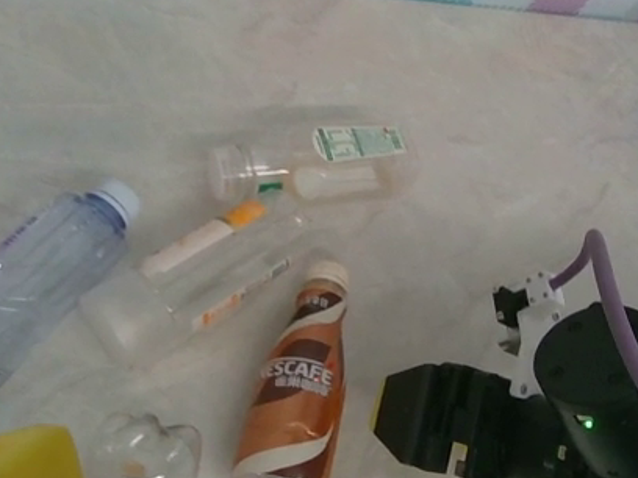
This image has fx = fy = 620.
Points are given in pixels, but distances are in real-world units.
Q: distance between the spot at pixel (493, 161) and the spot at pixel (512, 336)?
263 mm
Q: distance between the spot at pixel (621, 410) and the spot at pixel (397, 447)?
153 mm
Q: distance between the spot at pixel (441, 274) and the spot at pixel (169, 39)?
308 mm
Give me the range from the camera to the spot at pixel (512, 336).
378 mm
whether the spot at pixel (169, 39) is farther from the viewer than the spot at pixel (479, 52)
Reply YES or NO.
NO
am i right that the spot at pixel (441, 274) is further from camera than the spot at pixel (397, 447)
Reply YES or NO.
YES
